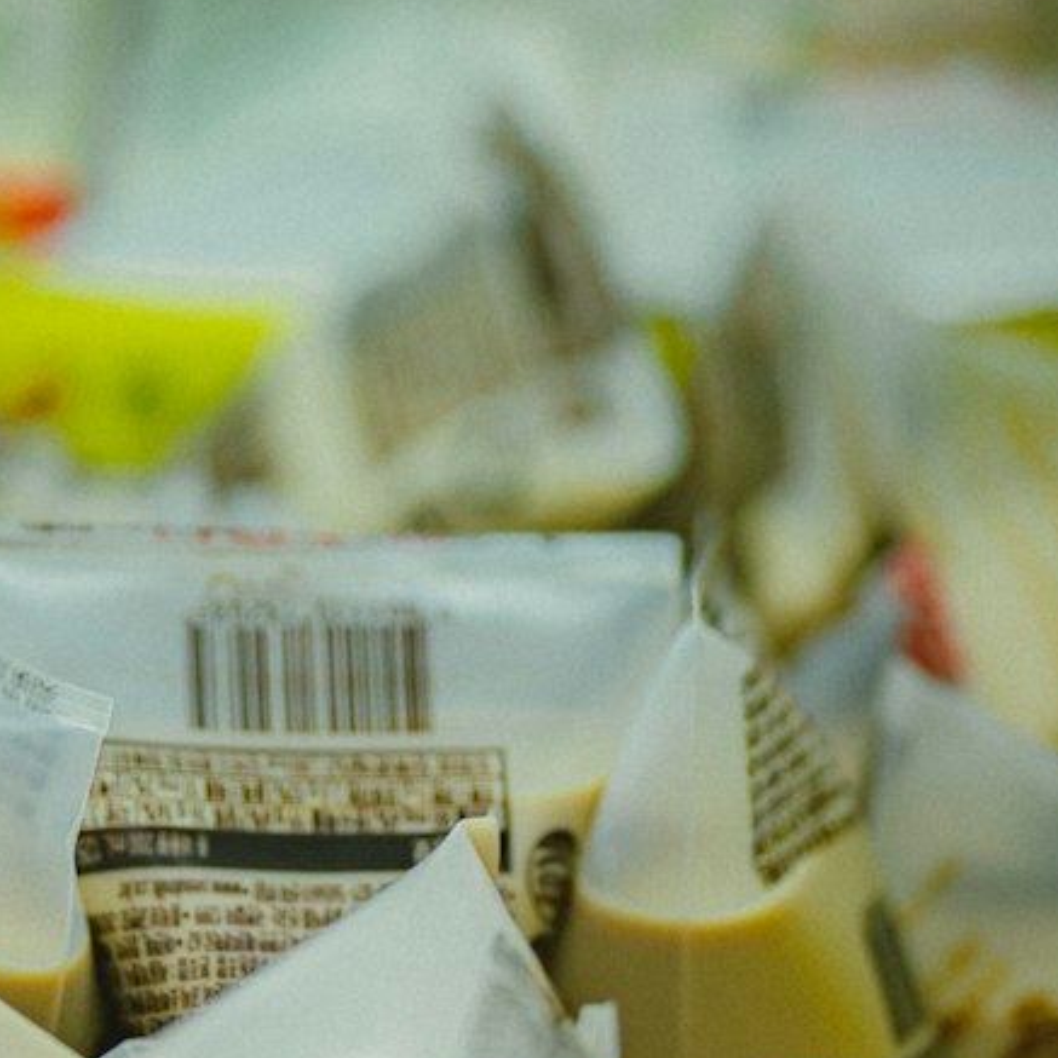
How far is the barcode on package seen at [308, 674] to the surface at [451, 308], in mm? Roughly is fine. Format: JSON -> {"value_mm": 163}
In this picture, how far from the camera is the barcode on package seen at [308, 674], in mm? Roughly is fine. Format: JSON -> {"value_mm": 608}
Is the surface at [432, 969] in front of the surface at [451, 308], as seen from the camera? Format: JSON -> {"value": true}
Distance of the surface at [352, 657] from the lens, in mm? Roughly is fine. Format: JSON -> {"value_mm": 609}
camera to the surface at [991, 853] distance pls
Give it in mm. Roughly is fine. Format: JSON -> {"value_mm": 645}
